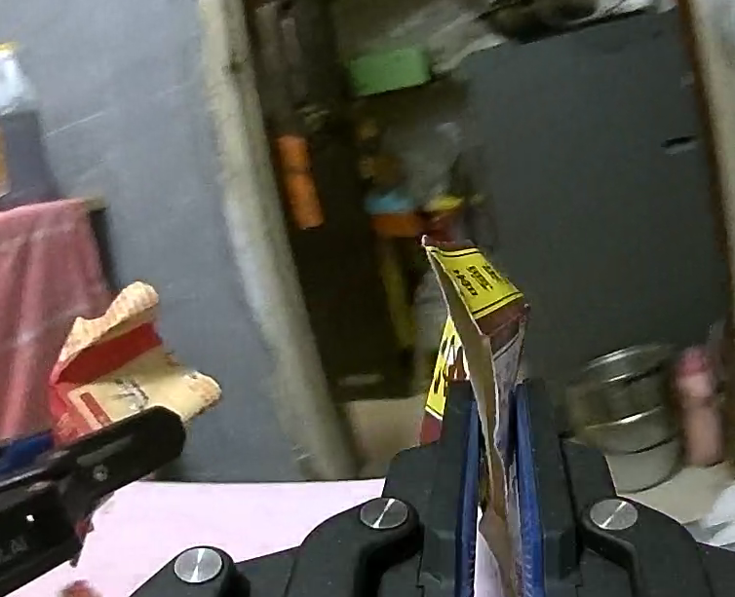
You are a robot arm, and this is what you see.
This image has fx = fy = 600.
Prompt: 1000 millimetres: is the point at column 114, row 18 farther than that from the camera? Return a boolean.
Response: False

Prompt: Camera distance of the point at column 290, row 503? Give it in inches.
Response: 16.0 inches

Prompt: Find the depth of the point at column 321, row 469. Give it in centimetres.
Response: 91.5 centimetres

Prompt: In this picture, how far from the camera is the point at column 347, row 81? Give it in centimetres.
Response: 172.9 centimetres

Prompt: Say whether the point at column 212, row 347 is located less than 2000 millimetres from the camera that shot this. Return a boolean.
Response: True

